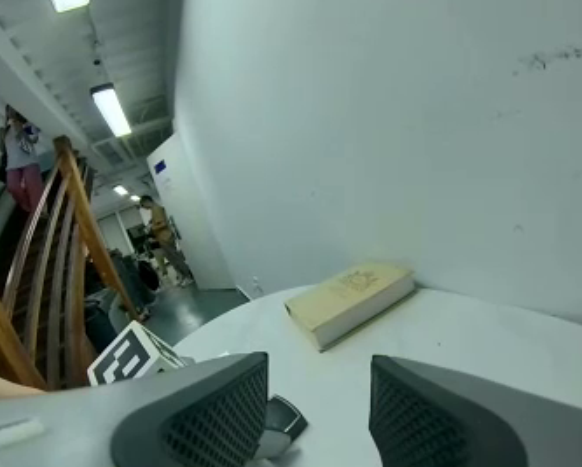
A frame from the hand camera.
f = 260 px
* **farther object (the spot at pixel (275, 154) | the spot at pixel (214, 198)):** the spot at pixel (214, 198)
* **more distant of the spot at pixel (271, 63) / the spot at pixel (163, 287):** the spot at pixel (163, 287)
* **the spot at pixel (103, 56) vs the spot at pixel (378, 42) farther:** the spot at pixel (103, 56)
* **depth to the spot at pixel (238, 147):** 113.8cm
* **distance between the spot at pixel (238, 147) and the spot at pixel (378, 42):** 87.7cm
